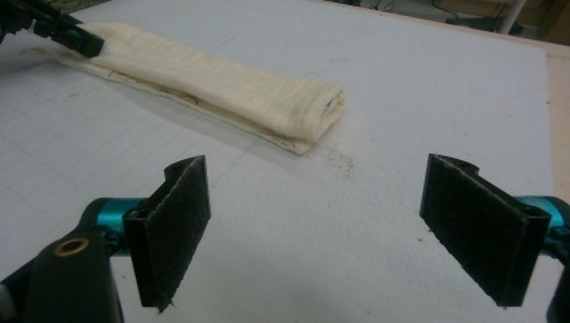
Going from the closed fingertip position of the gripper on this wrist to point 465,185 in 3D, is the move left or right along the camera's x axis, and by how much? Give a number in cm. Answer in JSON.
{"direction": "right", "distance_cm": 4.1}

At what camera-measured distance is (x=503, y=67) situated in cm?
30.7

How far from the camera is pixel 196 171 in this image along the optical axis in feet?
0.31

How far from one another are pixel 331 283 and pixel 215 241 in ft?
0.22

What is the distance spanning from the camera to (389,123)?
243mm

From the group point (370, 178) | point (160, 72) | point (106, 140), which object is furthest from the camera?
point (160, 72)

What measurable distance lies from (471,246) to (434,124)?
0.19 metres

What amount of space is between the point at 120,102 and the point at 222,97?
0.351 ft

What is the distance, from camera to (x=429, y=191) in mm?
97

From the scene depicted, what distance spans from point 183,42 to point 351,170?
10.51 inches

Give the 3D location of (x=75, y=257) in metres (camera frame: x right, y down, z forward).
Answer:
(-0.040, 0.018, 0.055)

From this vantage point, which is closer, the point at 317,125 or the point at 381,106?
the point at 317,125

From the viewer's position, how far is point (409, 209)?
0.600 feet

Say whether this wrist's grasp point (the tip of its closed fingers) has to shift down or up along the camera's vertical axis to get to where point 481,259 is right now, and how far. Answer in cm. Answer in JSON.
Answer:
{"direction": "down", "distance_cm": 1.9}

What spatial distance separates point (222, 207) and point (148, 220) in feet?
0.40

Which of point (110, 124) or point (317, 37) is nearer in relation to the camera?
point (110, 124)

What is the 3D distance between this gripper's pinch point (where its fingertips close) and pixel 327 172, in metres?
0.09

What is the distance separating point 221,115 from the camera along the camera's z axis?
0.796 feet

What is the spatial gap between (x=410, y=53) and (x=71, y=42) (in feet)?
1.16

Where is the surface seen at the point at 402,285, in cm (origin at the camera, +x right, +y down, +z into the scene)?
(6.1, 6.5, 15.0)

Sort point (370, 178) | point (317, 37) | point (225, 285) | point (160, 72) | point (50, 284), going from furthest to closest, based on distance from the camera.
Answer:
point (317, 37)
point (160, 72)
point (370, 178)
point (225, 285)
point (50, 284)

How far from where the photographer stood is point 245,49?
33.6cm

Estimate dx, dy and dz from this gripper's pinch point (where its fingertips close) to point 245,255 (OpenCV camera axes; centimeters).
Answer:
(-3.1, 4.6, 5.0)

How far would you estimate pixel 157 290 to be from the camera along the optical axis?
0.218 ft

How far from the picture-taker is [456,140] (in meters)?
0.23

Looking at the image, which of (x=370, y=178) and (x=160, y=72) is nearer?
(x=370, y=178)

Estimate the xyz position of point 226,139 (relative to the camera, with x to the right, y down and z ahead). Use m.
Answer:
(-0.045, -0.017, 0.229)
